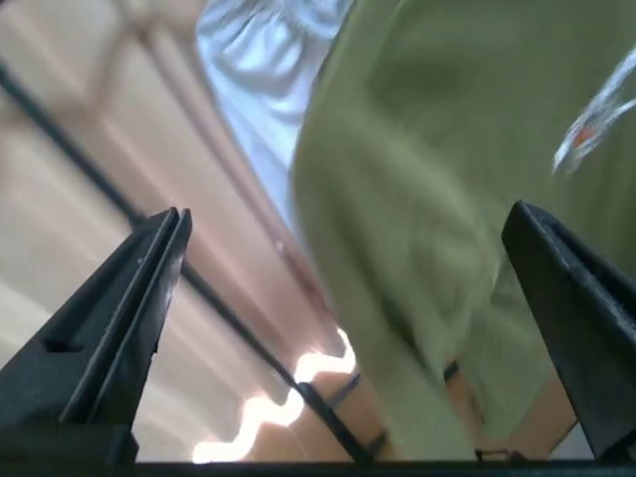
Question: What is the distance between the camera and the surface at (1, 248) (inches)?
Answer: 25.9

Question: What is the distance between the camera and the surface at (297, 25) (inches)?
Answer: 23.0

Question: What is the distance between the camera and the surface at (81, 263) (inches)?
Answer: 30.9

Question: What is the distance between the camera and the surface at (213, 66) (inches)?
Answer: 26.8

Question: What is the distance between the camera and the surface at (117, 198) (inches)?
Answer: 21.1

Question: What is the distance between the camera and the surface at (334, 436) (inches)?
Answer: 46.8

